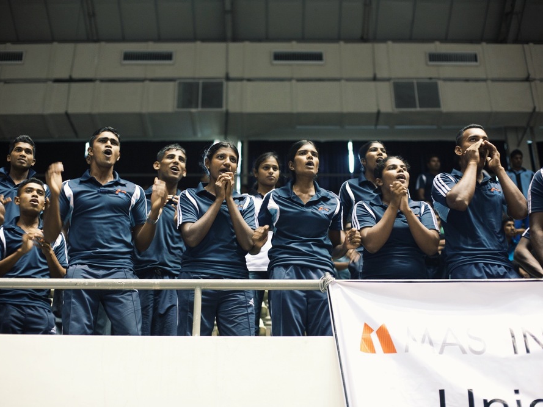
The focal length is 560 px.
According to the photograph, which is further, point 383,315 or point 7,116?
point 7,116

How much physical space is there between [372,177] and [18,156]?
2.61m

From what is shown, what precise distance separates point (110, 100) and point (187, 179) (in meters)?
1.86

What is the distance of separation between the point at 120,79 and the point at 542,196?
7.46m

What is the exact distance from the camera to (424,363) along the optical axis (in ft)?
8.39

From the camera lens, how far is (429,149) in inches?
391

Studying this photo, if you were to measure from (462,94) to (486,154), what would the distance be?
617cm

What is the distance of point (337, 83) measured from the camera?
9.19 metres

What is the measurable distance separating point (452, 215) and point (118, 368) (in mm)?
2054

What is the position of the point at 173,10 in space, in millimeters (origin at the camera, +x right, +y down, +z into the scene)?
(-1616, -3201, 9155)

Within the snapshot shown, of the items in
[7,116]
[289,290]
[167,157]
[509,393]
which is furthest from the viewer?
[7,116]

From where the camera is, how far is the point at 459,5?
9.27m

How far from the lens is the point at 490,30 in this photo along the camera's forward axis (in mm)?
9569

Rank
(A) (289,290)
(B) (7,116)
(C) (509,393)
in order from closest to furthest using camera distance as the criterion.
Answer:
1. (C) (509,393)
2. (A) (289,290)
3. (B) (7,116)

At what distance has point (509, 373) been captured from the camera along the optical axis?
2.54m

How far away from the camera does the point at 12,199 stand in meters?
3.94

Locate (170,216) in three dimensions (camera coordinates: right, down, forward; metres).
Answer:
(-0.67, 0.09, 3.69)

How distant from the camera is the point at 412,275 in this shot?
3.19 metres

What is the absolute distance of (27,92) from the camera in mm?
9070

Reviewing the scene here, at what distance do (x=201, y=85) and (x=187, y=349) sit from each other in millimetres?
7008

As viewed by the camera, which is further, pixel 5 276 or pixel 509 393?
pixel 5 276

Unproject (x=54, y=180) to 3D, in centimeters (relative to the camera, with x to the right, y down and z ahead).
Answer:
(-122, -13, 311)

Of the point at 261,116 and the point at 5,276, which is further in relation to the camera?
the point at 261,116
